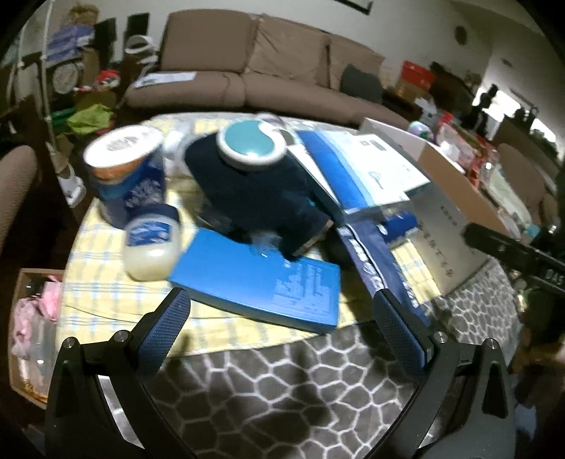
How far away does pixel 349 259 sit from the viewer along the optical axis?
262 millimetres

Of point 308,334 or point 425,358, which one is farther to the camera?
point 308,334

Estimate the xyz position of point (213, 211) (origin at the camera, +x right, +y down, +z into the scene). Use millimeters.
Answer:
(-75, -19, 231)

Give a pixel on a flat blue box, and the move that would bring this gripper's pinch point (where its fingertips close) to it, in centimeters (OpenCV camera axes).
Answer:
[258, 282], offset (-2.1, 1.6, 6.9)

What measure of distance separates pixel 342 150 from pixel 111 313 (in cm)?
34.9

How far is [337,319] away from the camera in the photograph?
7.41 inches

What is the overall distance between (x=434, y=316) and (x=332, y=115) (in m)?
1.14

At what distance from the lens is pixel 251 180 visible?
221 millimetres

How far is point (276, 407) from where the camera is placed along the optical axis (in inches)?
5.69

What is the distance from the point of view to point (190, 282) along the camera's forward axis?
184 millimetres

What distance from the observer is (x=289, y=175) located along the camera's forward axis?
0.24 m

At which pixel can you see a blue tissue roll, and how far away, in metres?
(127, 177), 0.190 metres

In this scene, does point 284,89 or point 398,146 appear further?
point 284,89

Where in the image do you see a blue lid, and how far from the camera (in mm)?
[158,210], 213 mm

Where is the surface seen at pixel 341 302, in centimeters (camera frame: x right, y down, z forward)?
(6.8, 8.4, 23.2)

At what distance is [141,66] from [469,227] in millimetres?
1402

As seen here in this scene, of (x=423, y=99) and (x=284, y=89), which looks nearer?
(x=284, y=89)

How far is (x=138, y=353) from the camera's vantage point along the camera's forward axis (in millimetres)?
57

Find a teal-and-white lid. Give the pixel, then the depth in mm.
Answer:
(251, 141), 230 mm

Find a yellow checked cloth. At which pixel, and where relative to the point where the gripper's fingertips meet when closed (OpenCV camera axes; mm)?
(106, 282), offset (-190, 25, 46)

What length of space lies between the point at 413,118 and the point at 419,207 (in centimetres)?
152.4

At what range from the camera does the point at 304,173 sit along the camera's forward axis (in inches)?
10.04
